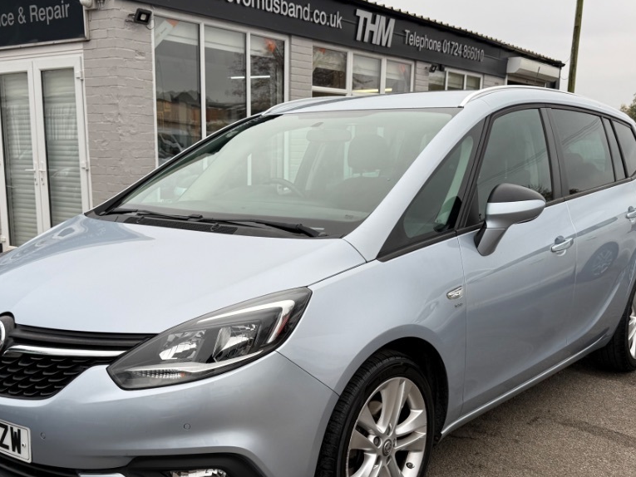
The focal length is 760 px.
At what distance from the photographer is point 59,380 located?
7.67 feet

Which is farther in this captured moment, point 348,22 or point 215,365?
point 348,22

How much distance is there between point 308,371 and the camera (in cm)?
238

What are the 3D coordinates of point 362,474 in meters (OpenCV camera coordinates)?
(0.16, 0.84, 2.67)

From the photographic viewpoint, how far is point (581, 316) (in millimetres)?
4072

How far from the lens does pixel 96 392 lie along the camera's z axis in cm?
225

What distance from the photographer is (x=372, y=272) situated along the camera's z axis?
2.69 m

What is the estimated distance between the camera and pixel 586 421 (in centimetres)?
413

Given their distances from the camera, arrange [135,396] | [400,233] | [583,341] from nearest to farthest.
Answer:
[135,396]
[400,233]
[583,341]

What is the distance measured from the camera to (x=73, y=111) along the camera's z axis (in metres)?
8.76

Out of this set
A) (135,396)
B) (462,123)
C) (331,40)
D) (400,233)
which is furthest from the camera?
(331,40)

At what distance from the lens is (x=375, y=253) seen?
9.05 ft

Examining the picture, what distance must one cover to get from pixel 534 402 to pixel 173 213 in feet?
7.90

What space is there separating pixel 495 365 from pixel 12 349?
6.54ft

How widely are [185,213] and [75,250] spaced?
546 millimetres

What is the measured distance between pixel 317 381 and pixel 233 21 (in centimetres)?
784

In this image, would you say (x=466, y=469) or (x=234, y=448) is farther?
(x=466, y=469)

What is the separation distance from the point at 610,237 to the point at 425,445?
1994 millimetres

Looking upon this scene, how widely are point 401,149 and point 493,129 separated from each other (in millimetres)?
530

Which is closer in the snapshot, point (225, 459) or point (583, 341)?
point (225, 459)

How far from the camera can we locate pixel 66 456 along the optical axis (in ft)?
7.48

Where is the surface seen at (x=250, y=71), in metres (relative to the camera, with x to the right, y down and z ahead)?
(-0.89, -2.16, 10.09)

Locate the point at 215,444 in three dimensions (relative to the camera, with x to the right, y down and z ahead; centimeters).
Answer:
(-31, 62, 224)
